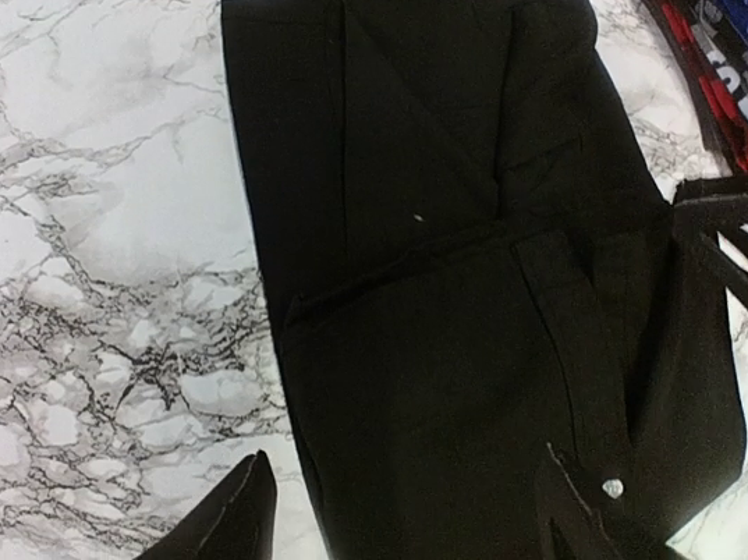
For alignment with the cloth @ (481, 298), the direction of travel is right.
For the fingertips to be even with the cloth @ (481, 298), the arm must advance 139 millimeters.
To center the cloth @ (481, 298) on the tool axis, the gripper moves 39 millimeters right and 41 millimeters down.
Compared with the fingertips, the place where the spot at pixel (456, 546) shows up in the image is lower.
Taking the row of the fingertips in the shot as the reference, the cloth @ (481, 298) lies above it.
